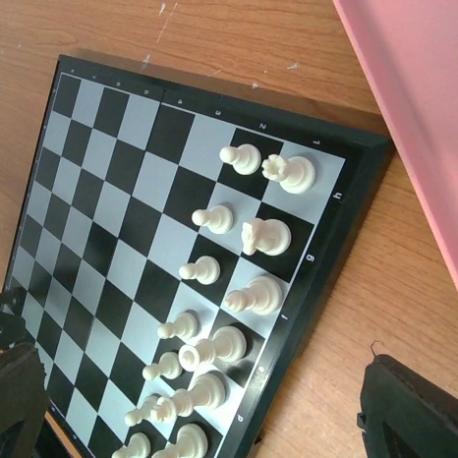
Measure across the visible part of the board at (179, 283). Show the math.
Physical size ≈ 21.5 cm
Edges: (142, 430), (227, 97)
Apparent size = √((227 − 142)² + (430 − 97)²) = 344 px
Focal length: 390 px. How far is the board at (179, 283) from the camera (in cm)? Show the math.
Distance = focal length × physical size / apparent size = 390 × 21.5 / 344 = 24.4 cm
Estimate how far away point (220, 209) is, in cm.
20.9
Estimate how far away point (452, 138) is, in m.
0.160
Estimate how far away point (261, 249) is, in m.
0.182
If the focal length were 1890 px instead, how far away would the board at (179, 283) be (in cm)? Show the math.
Distance = focal length × physical size / apparent size = 1890 × 21.5 / 344 = 118.1 cm
